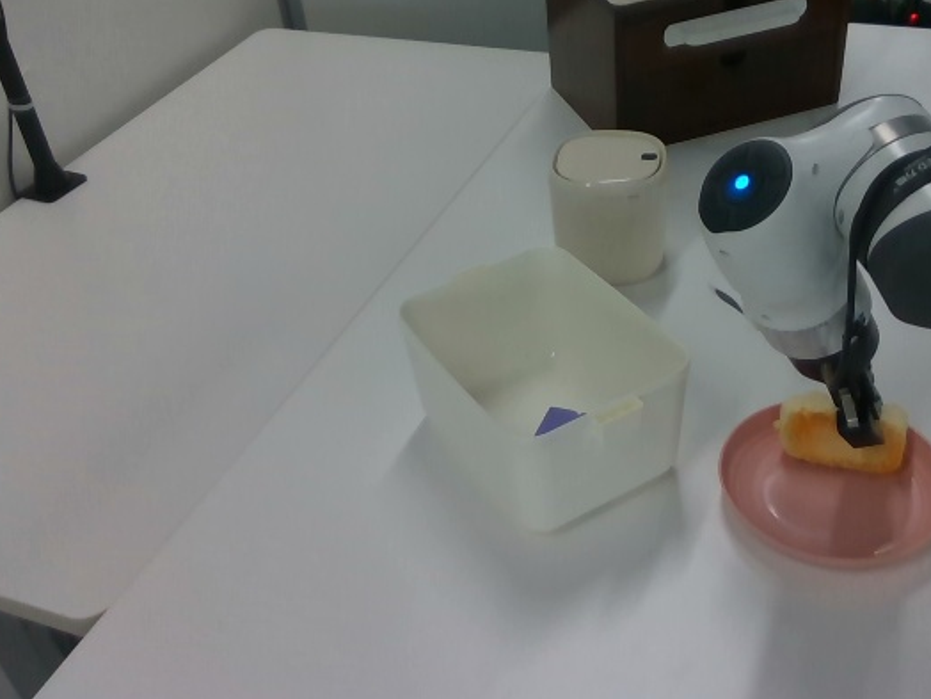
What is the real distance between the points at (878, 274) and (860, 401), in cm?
26.0
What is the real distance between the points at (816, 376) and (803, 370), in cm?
1.0
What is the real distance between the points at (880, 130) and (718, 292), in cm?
20.3
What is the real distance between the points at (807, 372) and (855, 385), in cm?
4.4
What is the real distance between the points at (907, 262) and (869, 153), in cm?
8.6
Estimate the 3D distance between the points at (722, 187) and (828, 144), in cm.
7.5
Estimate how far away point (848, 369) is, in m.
0.850
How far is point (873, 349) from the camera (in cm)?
85.7
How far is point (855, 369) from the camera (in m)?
0.855
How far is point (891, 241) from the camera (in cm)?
68.6
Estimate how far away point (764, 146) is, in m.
0.716
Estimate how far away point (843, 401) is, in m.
0.884
